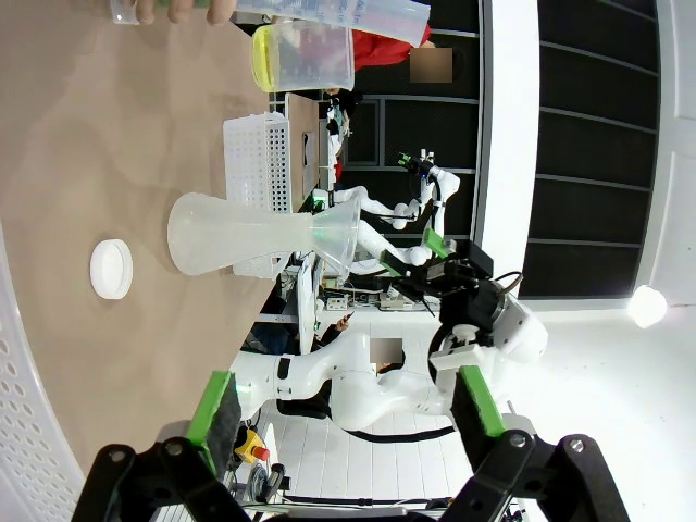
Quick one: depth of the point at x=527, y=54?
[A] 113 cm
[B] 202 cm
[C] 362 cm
C
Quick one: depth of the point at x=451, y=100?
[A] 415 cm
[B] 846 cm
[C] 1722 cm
A
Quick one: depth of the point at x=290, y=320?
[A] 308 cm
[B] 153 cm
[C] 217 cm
C
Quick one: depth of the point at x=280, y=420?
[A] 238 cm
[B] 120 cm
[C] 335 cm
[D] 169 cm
C
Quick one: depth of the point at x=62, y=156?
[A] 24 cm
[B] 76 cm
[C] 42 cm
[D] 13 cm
A
